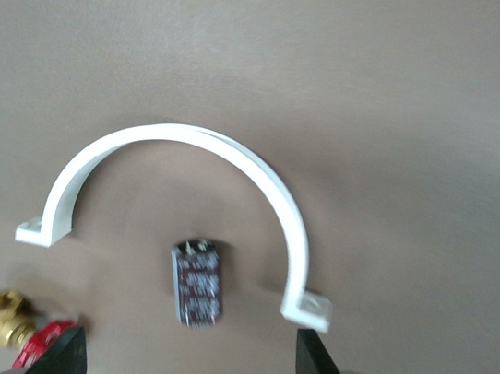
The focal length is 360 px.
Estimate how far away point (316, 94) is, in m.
0.19
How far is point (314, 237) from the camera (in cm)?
20.9
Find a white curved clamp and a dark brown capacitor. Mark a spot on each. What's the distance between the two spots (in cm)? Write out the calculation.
White curved clamp: at (307, 309), depth: about 20.2 cm
Dark brown capacitor: at (195, 257), depth: about 20.4 cm
Gap across the image: about 7.0 cm
Depth gap = 20.4 - 20.2 = 0.2 cm
Total distance = sqrt(gap across the image^2 + depth gap^2) = sqrt(7.0^2 + 0.2^2) = 7.0 cm
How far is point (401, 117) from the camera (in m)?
0.18
